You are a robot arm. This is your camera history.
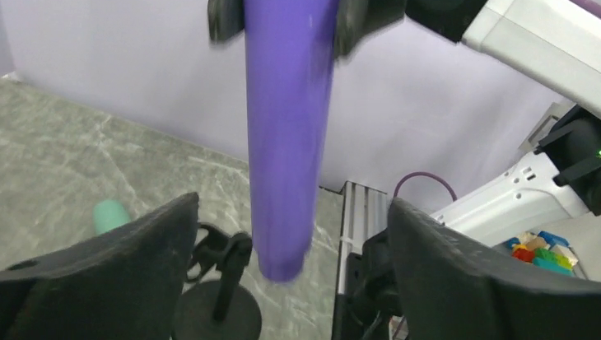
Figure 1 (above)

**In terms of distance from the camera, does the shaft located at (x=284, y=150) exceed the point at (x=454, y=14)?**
Nope.

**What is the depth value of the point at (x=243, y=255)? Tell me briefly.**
Estimated at 13.6 inches.

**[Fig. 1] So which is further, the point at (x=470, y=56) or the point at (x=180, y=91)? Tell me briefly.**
The point at (x=180, y=91) is the more distant one.

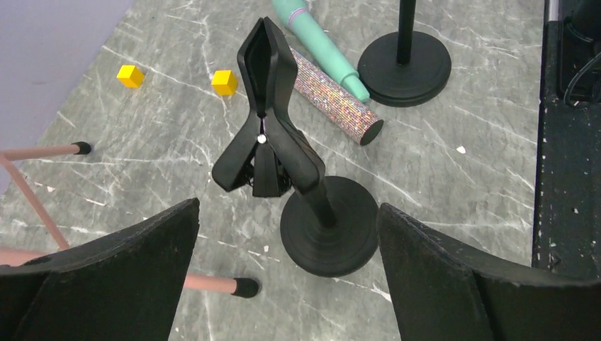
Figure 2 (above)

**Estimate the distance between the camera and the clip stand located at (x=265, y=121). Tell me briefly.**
Roughly 5.3 inches from the viewpoint.

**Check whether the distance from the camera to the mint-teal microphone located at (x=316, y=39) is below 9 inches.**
Nope.

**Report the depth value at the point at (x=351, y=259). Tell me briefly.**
12.1 inches or so.

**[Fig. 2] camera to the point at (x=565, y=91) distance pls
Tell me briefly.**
Estimated at 13.1 inches.

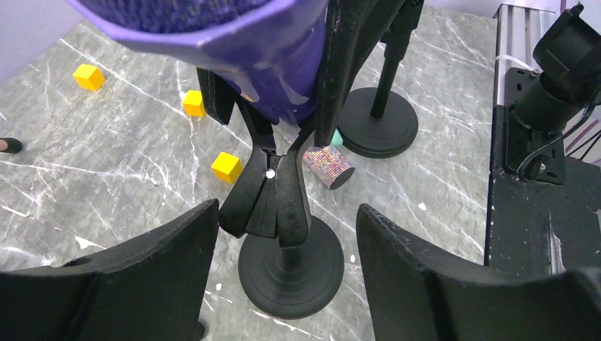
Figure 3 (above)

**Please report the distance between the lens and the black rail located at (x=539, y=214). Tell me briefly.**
13.8 inches, roughly.

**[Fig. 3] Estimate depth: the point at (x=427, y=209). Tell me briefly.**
That's 14.1 inches.

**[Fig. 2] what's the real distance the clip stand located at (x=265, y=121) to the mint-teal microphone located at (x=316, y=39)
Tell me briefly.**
Somewhere around 12.7 inches.

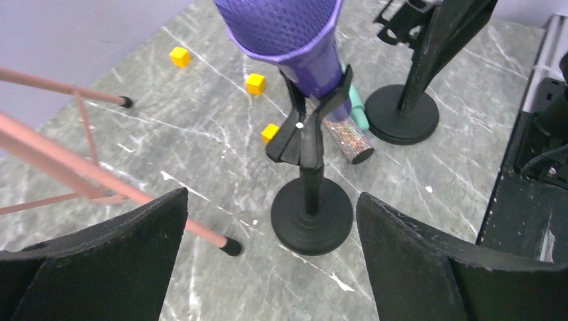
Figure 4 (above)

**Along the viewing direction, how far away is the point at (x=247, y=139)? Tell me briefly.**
18.5 inches, roughly.

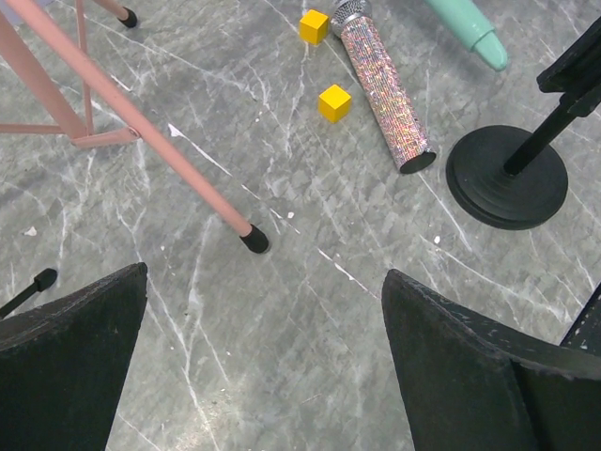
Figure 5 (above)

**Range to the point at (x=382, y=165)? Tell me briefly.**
Somewhere near 16.8 inches.

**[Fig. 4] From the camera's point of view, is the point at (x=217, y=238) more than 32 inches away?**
Nope.

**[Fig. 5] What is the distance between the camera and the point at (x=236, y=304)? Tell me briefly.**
About 14.4 inches.

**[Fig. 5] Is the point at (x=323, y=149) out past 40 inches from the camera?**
Nope.

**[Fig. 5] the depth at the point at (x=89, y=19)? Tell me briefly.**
20.1 inches or so.

